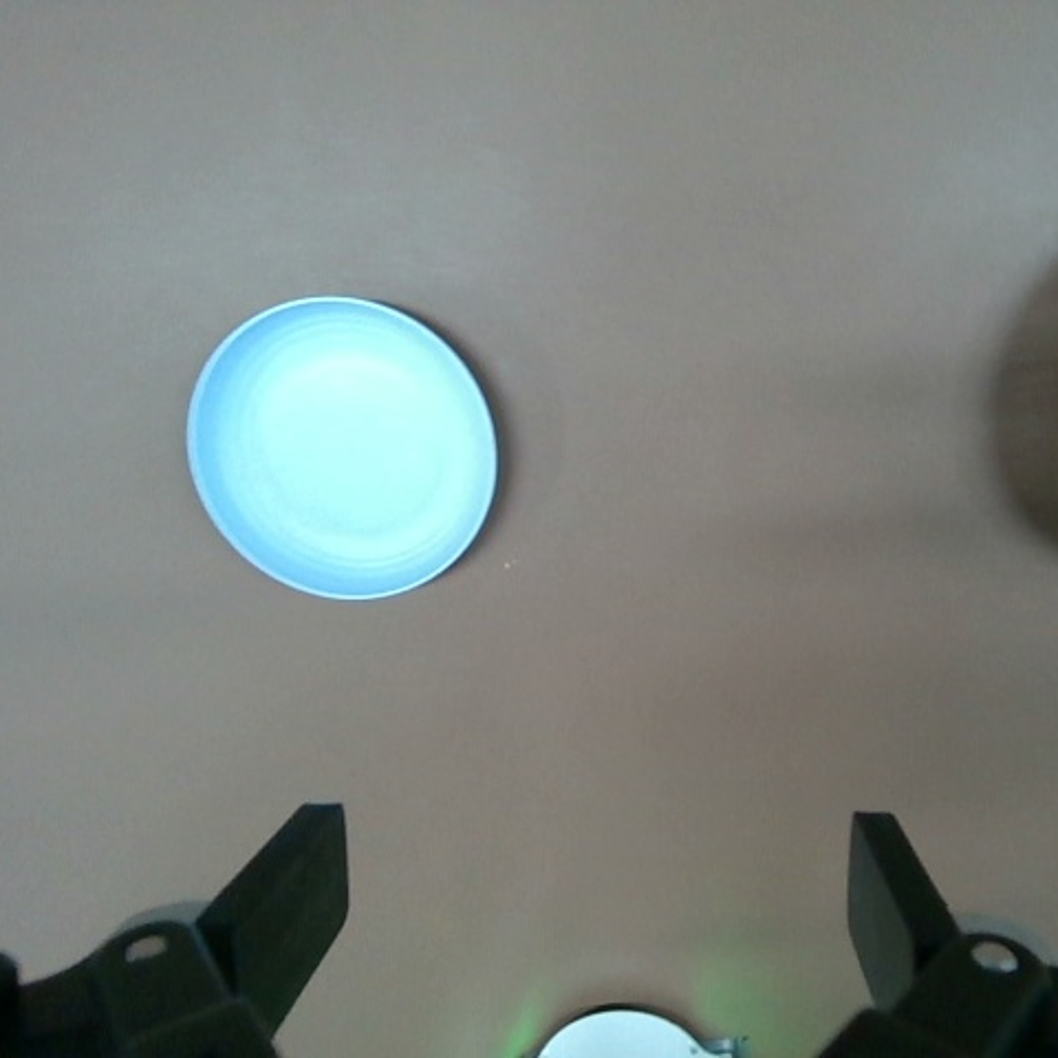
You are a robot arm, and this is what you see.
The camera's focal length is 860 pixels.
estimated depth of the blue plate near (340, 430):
0.569 metres
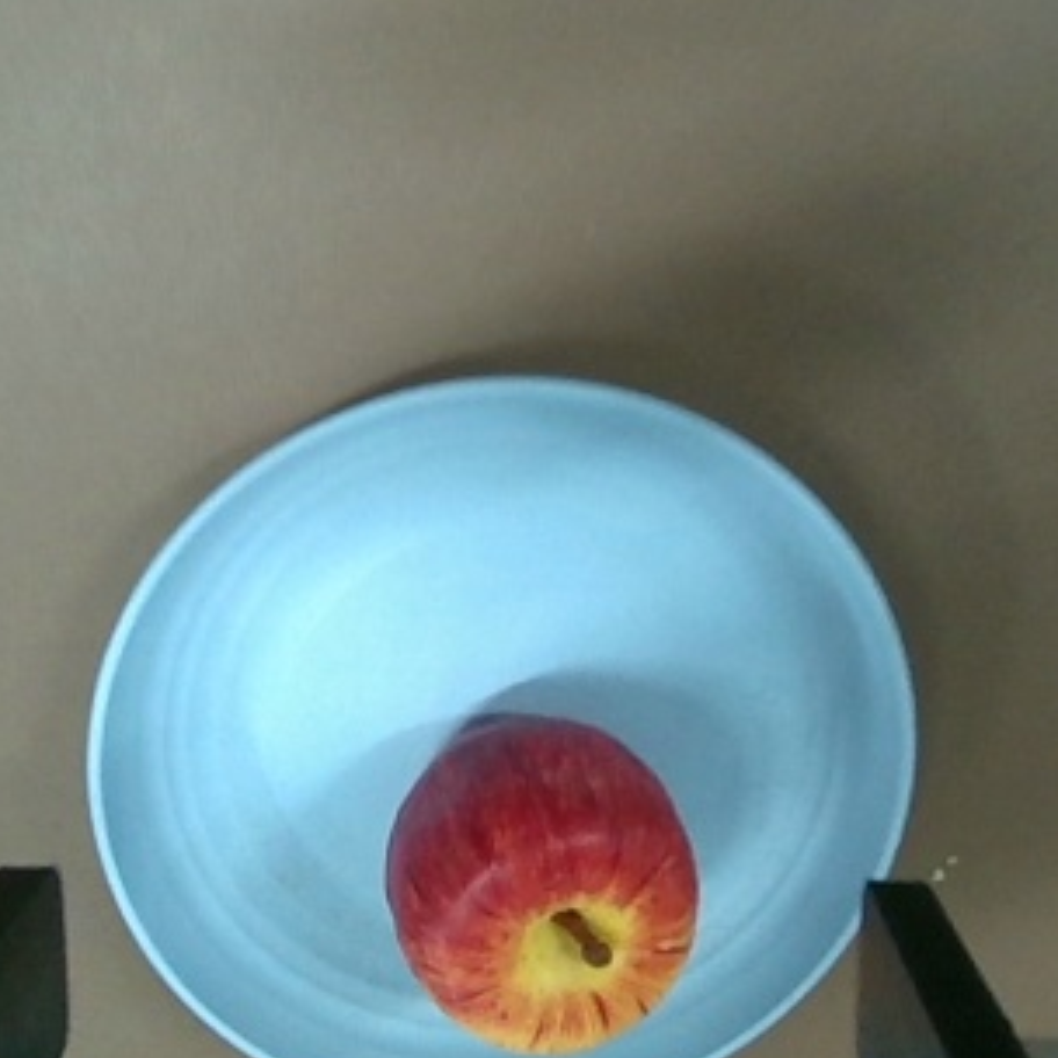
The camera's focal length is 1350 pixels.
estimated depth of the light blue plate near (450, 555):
0.328 metres
